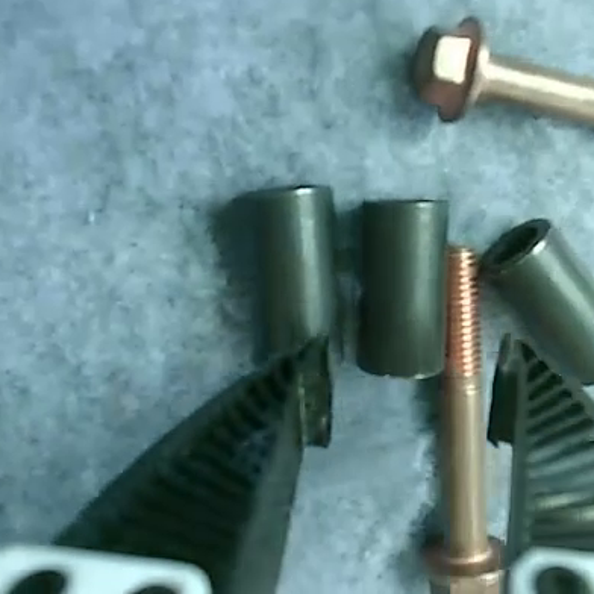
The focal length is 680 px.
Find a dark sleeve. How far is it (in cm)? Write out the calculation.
Pixel: (399, 287)
Edges: (400, 376), (404, 200)
Apparent size = √((404 − 400)² + (376 − 200)²) = 176 px
True size ≈ 3.4 cm
Depth = focal length × true size / apparent size = 680 × 3.4 / 176 = 13.1 cm
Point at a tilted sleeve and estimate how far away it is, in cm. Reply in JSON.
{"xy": [558, 299], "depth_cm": 13.7}
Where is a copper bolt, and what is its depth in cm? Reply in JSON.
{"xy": [461, 382], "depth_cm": 14.1}
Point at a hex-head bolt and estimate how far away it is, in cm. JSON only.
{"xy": [561, 102], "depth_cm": 13.7}
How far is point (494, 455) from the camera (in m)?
0.15
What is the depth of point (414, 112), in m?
0.14
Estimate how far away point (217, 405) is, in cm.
10.3
